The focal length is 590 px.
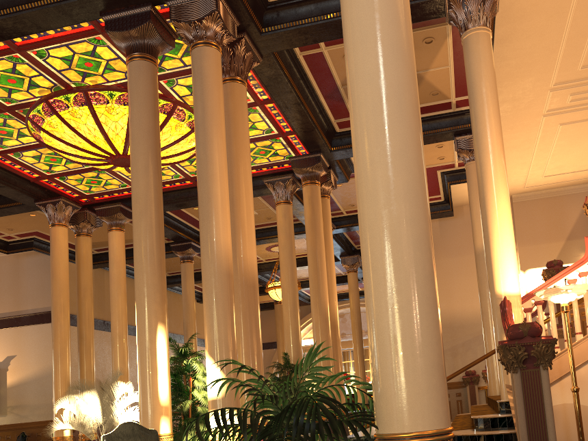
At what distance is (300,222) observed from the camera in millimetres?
16999

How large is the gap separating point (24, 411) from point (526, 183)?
14.8 m

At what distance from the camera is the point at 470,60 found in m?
7.45

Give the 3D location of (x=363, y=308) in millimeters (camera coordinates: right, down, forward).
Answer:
(3364, 4178, 28134)

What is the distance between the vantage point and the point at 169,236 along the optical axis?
16495 millimetres

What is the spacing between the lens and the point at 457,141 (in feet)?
37.8

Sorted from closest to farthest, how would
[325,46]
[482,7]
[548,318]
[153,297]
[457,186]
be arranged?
[153,297] → [482,7] → [548,318] → [325,46] → [457,186]

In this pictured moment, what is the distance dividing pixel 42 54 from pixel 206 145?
11.2 feet

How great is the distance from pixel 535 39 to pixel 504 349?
253 inches

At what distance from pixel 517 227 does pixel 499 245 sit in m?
10.1

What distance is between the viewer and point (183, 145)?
440 inches

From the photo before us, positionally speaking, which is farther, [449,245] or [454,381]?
[449,245]

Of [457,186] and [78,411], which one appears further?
[457,186]

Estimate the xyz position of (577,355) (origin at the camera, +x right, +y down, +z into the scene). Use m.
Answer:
(3.17, 1.46, 6.20)

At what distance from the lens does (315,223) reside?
11.7 metres

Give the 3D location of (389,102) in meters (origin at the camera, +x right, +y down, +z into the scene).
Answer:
(0.44, -0.54, 2.90)

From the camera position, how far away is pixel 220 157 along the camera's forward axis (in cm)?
717

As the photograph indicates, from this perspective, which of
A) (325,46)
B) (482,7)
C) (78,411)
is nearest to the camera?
(482,7)

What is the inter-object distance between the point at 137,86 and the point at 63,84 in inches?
105

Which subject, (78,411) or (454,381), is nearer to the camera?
(78,411)

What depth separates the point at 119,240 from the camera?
13.9 meters

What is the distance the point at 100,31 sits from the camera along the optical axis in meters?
8.57

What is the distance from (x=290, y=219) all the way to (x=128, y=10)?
233 inches
